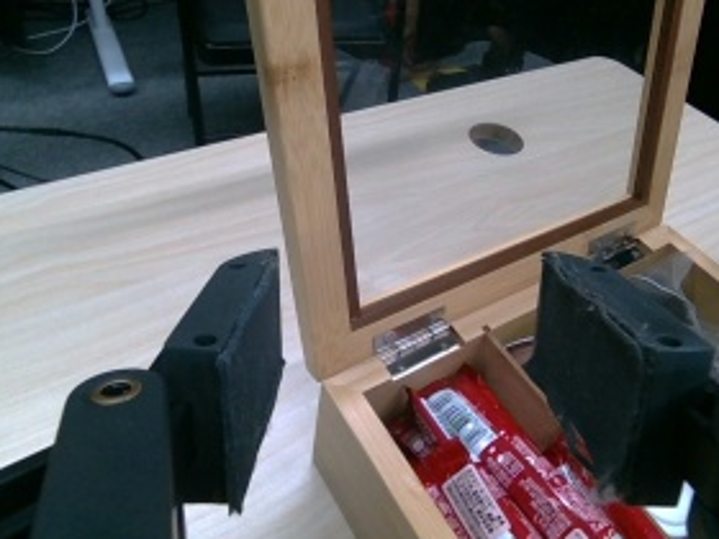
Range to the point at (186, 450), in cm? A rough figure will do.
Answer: Maybe 8cm.
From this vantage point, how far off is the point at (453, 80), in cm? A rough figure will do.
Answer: It's roughly 21cm from the lens.
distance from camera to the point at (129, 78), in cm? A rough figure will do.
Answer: The depth is 156cm.
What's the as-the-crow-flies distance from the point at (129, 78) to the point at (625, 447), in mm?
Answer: My estimate is 1727mm.
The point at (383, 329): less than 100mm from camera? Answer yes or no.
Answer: no
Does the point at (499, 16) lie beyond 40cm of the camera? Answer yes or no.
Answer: no
